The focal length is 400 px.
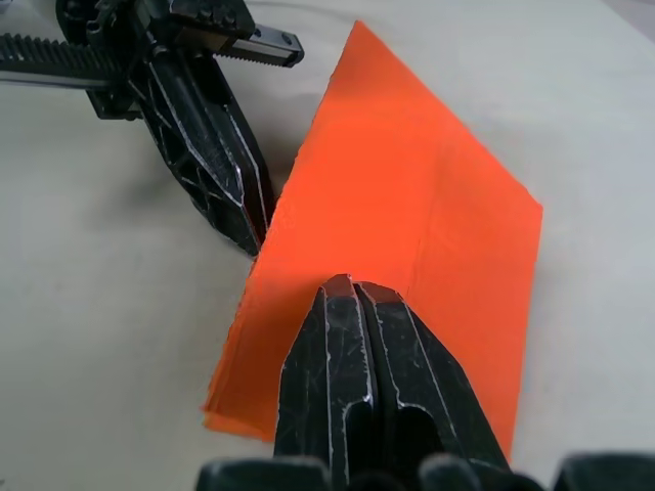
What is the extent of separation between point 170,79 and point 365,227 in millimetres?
80

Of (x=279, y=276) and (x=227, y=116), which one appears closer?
(x=279, y=276)

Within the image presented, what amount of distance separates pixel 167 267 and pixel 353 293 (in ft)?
0.266

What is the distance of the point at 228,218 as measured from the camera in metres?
0.134

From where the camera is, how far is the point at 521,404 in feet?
0.393

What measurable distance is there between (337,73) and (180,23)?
0.172 ft

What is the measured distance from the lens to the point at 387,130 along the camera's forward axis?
133 millimetres

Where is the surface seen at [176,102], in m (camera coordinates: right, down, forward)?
(-0.049, -0.045, 0.129)

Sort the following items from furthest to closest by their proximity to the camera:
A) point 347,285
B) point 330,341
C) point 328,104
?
point 328,104
point 347,285
point 330,341

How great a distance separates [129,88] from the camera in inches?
5.48

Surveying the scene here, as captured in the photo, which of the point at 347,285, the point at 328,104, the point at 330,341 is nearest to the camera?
the point at 330,341

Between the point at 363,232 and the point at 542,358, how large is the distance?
2.91 inches

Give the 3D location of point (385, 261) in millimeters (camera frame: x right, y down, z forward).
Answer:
(17, 6, 117)

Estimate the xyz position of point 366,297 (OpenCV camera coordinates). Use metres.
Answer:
(0.008, 0.011, 0.083)

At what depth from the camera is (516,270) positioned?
0.440 ft

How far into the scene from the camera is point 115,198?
0.496ft

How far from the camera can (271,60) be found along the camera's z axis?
163 mm

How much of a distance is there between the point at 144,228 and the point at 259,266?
0.224ft

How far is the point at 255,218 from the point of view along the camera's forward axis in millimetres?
133

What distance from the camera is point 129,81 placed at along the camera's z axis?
0.449 ft

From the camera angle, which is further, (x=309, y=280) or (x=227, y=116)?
(x=227, y=116)

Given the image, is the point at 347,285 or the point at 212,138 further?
the point at 212,138
